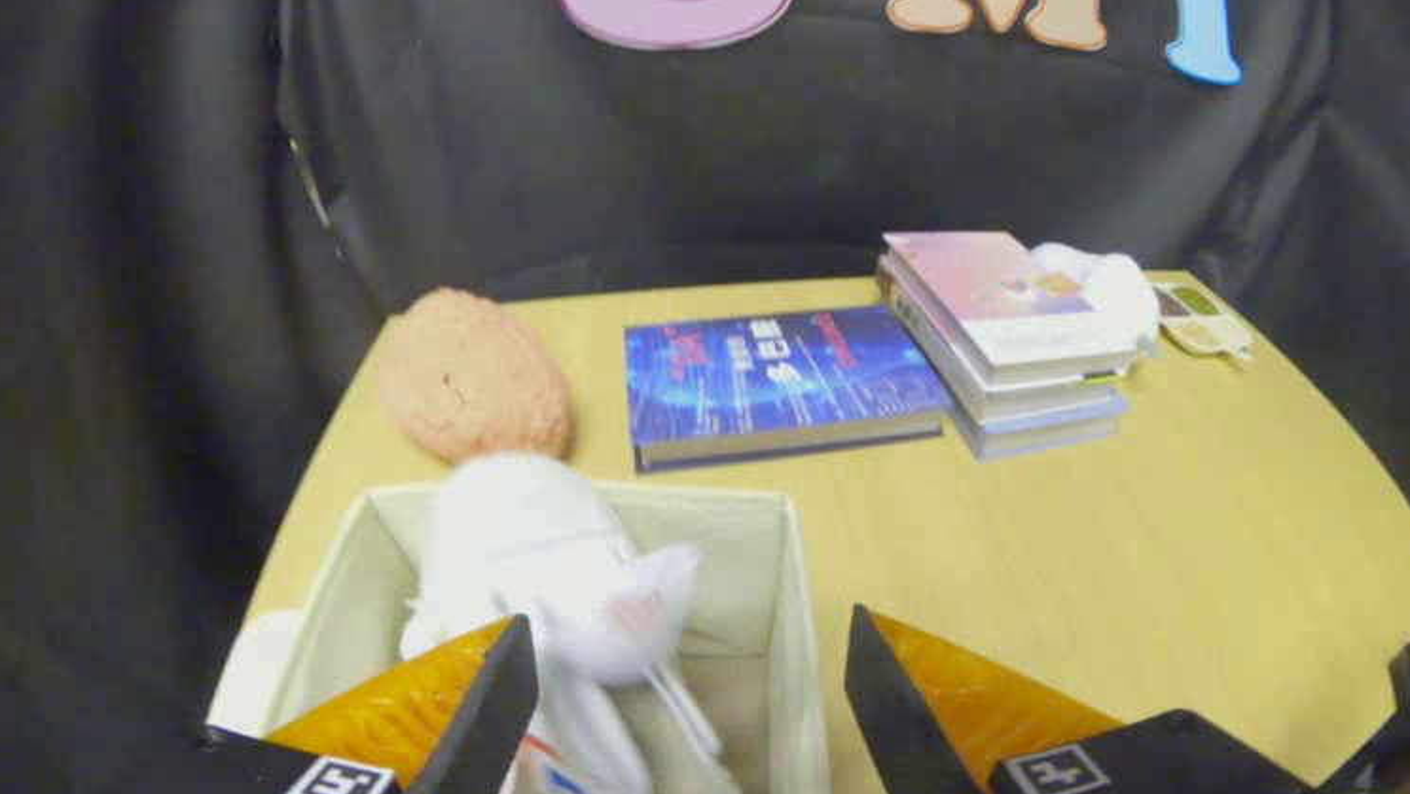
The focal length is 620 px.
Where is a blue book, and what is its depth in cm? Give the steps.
Pixel: (777, 383)
Edge pixels: (628, 400), (935, 370)
Apparent span = √((935 − 628)² + (400 − 370)²) = 308 px
Physical span ≈ 26.1 cm
Depth = focal length × physical span ÷ apparent span = 620 × 26.1 ÷ 308 = 52.5 cm
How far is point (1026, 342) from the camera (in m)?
0.447
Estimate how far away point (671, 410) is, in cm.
47.8
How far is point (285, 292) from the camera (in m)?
0.629
